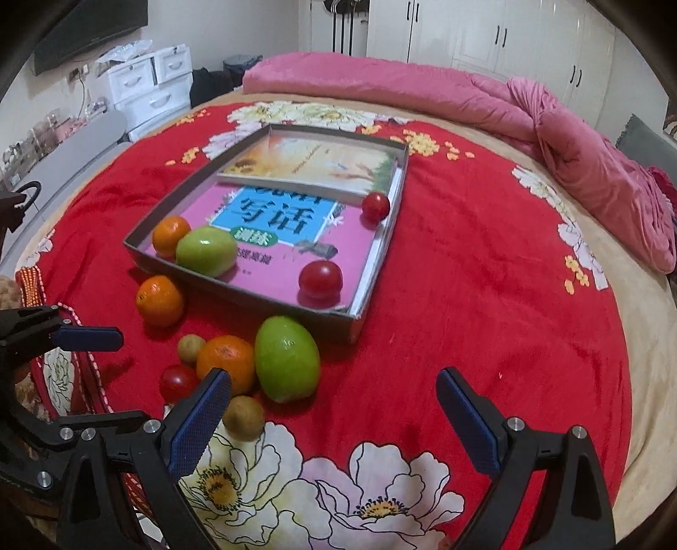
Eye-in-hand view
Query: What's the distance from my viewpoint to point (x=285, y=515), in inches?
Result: 4.3 inches
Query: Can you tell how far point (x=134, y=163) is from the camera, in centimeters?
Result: 32.4 centimeters
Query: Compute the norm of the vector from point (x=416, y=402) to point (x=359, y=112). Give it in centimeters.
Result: 53.4 centimeters
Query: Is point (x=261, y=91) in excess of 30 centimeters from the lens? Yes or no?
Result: Yes
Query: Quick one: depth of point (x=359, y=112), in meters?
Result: 0.439 meters
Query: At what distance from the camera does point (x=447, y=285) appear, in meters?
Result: 0.203 meters
